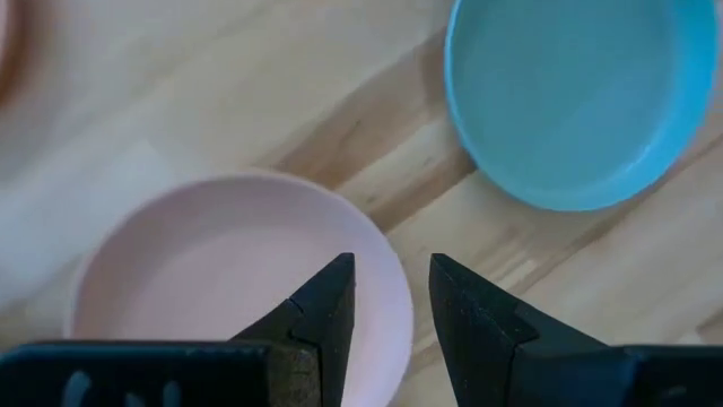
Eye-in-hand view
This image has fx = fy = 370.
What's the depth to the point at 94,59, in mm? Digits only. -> 199
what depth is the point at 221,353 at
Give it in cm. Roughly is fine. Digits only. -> 3
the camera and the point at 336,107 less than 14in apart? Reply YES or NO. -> YES.
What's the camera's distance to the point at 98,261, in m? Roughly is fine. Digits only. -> 0.22
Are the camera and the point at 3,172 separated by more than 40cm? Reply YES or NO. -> NO.
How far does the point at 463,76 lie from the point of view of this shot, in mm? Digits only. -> 230
